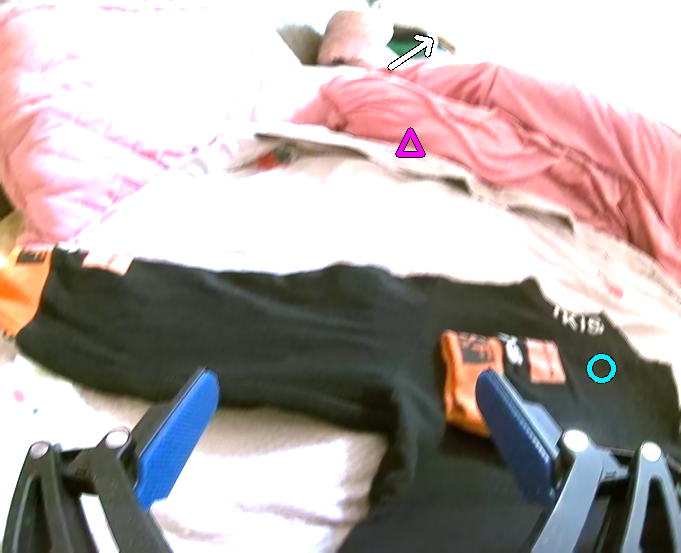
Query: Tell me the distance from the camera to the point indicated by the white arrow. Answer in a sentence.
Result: The photo places the point indicated by the white arrow at a depth of 137.8 centimetres.
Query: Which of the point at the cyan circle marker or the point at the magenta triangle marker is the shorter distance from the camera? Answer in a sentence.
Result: The nearer to the camera, of the point at the cyan circle marker and the point at the magenta triangle marker, is the point at the cyan circle marker.
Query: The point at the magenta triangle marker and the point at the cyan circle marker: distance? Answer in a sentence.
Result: The Euclidean distance from the point at the magenta triangle marker to the point at the cyan circle marker measures 48.3 centimetres.
